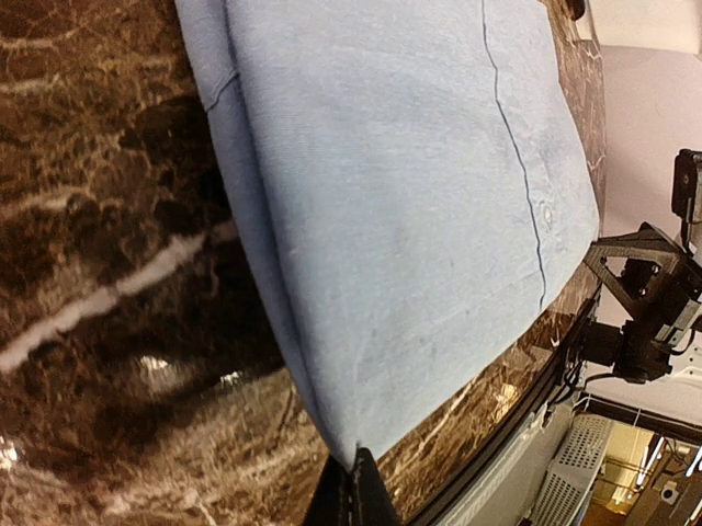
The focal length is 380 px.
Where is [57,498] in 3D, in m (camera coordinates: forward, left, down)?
(0.071, 0.081, 0.066)

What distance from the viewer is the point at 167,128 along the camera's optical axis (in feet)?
0.273

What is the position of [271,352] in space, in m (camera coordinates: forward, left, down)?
(0.118, 0.023, 0.028)

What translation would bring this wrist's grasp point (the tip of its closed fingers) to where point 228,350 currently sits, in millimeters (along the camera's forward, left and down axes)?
(14, 36, -29)

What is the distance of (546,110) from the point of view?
216 mm

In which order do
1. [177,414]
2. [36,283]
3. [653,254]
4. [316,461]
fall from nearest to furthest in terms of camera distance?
[36,283], [177,414], [316,461], [653,254]

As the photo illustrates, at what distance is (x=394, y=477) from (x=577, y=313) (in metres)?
0.425

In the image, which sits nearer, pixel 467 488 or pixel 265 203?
pixel 265 203

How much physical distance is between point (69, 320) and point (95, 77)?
0.058 metres

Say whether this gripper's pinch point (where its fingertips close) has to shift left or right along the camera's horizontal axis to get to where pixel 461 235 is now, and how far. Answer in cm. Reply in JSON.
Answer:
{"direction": "right", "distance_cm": 4.3}

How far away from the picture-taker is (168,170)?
86mm

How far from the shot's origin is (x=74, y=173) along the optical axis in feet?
0.228

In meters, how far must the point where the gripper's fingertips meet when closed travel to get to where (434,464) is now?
0.163

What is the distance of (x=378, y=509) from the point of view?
2.47 inches

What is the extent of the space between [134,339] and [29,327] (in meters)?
0.028

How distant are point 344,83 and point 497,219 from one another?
9.5 centimetres

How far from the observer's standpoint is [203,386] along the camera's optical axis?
0.102 meters

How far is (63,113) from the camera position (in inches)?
2.54

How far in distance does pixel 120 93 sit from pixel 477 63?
16.0 centimetres

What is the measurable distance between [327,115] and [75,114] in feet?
0.215

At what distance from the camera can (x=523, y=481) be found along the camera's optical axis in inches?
18.50

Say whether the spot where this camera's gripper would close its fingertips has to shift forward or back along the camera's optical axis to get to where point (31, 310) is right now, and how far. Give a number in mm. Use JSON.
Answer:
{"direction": "back", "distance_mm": 26}

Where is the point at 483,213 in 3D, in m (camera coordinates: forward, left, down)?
(0.151, -0.060, -0.022)

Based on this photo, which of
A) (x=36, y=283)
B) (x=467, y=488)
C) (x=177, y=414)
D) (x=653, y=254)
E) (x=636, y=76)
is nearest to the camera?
(x=36, y=283)

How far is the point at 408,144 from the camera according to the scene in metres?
0.123

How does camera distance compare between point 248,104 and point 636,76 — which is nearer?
point 248,104

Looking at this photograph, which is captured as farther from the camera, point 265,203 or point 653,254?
point 653,254
